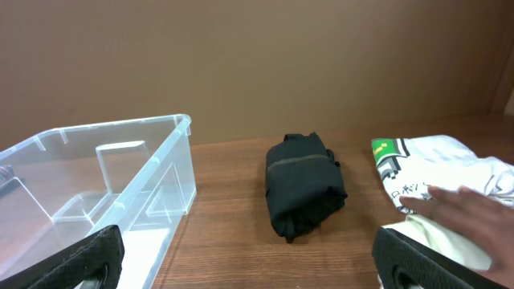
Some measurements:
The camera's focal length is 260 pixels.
The container seen at (104, 173): which way does the cloth seen at (306, 193) have to move to get there, right or left?
left

Is the cloth seen at (306, 193) slimmer than 40 mm?
nope

